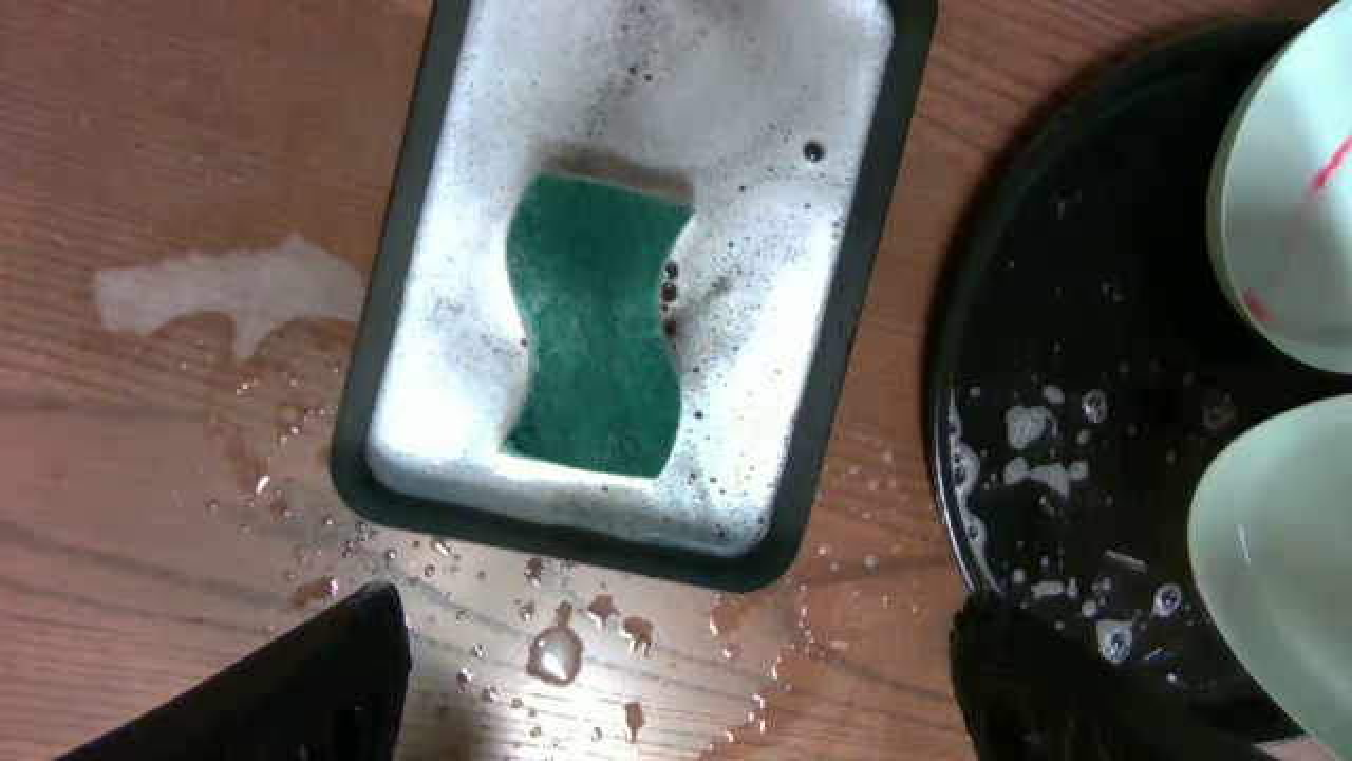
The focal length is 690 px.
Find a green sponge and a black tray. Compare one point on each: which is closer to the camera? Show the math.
Green sponge: pixel (598, 320), depth ≈ 27.2 cm
Black tray: pixel (1057, 487), depth ≈ 33.6 cm
Compare the depths: 27.2 < 33.6
Answer: green sponge
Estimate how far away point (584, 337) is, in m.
0.271
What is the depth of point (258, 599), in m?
0.290
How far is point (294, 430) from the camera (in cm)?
28.6
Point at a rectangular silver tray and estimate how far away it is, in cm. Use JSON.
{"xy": [402, 318], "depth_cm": 27.6}
